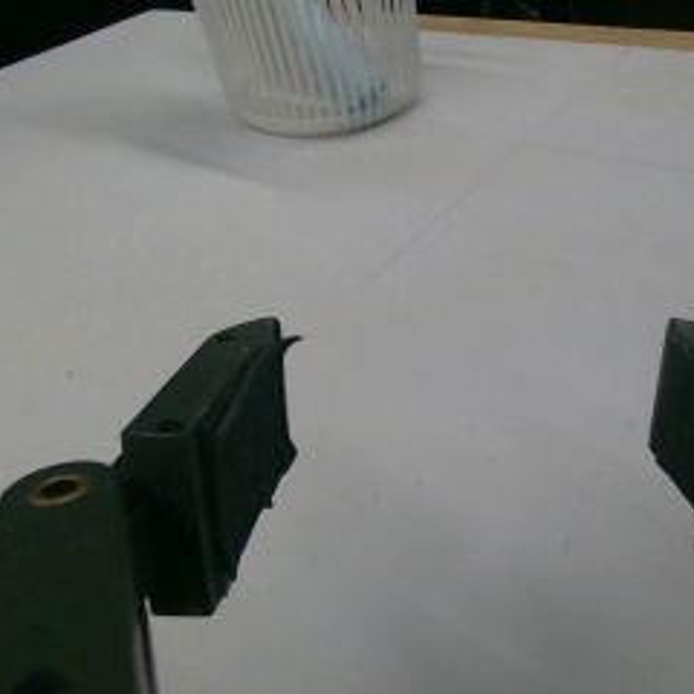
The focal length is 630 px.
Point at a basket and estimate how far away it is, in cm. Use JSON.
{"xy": [307, 56], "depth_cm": 31.6}
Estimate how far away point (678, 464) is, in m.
0.095
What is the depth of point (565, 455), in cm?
17.6
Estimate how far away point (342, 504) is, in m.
0.172
